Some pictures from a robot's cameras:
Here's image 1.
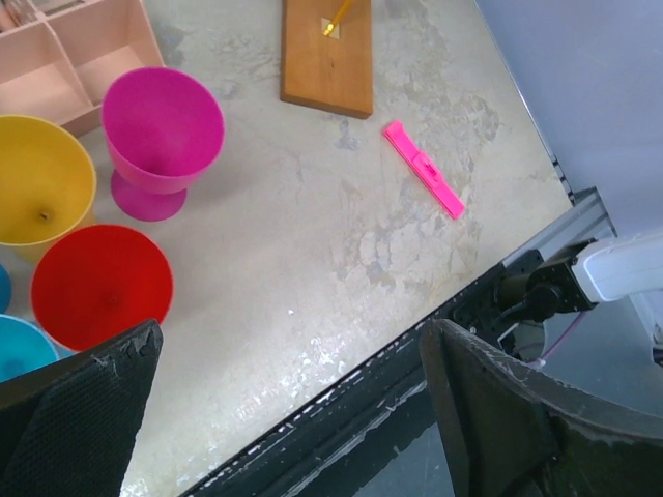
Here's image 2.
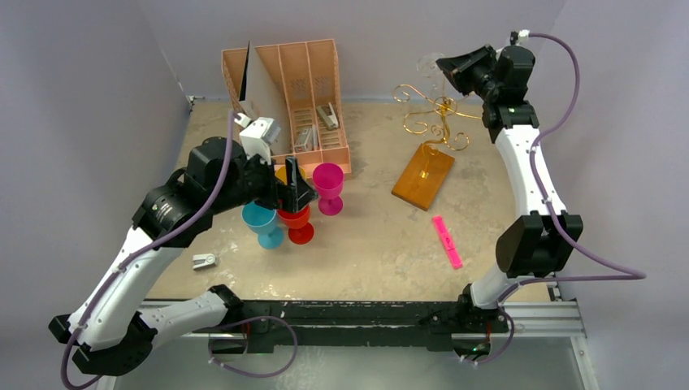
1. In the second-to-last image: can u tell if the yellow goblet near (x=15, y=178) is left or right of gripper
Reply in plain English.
My answer: left.
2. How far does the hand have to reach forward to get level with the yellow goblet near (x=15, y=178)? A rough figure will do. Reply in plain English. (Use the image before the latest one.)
Roughly 18 cm ahead of the tips.
